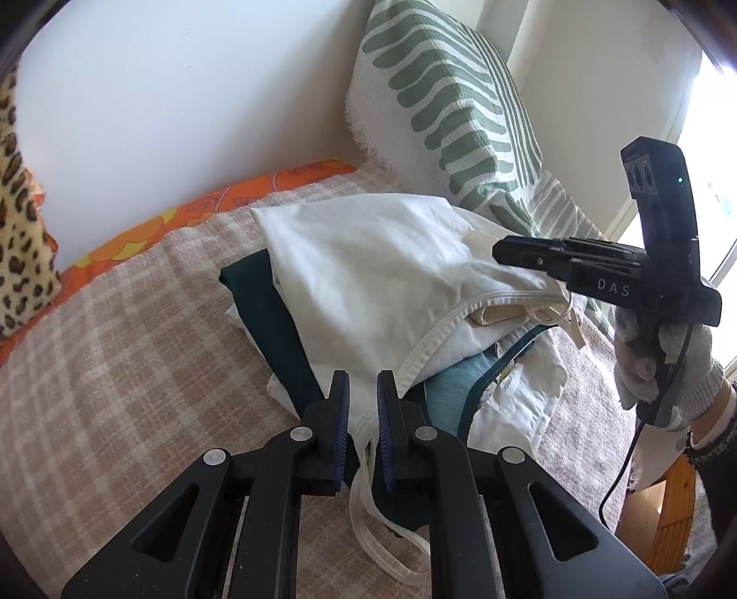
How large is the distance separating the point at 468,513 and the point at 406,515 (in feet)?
0.324

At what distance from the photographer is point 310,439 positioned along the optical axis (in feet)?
0.244

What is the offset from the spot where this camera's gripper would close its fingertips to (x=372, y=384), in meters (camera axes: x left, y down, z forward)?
(-0.005, 0.009, 0.023)

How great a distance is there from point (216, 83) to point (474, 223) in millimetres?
400

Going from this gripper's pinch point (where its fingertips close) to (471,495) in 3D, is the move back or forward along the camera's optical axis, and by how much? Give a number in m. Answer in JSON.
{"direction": "back", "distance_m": 0.078}

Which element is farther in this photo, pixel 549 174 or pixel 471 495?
pixel 549 174

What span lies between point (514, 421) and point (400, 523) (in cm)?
11.9

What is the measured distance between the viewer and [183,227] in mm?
262

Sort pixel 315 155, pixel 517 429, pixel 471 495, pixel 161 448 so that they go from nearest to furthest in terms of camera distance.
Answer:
pixel 471 495 < pixel 161 448 < pixel 517 429 < pixel 315 155

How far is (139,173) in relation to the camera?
0.891ft

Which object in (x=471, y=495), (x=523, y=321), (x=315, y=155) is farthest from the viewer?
(x=315, y=155)

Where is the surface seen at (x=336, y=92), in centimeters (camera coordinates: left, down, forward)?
(5.3, -41.5, 43.5)

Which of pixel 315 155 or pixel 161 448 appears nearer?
pixel 161 448

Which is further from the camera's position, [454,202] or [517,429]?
[454,202]

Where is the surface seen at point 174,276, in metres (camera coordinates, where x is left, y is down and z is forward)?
(0.179, -0.027, 0.224)

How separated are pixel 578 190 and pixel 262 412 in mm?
1342

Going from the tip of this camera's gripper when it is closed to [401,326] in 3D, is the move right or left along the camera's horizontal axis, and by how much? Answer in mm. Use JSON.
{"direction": "right", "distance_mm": 24}

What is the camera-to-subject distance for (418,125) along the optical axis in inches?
16.24

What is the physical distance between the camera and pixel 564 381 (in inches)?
8.47

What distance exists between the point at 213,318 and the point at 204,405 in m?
0.074

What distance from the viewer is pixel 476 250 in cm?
22.9

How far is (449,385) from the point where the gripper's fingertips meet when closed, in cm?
6.4

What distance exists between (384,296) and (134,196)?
38.9 cm

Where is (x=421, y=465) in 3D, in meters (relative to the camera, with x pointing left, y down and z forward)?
(-0.016, 0.045, 0.069)

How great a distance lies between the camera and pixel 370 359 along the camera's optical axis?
0.160m

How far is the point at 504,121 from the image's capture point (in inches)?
20.47

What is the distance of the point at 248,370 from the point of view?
19.2 cm
